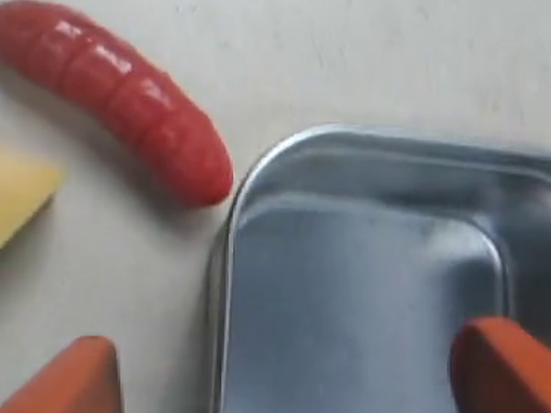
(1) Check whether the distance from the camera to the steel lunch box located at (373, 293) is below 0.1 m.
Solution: No
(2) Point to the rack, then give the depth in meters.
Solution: No rack in view
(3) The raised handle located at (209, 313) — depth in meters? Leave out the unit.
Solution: Not in frame
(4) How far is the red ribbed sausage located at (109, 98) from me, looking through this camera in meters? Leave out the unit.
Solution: 0.234
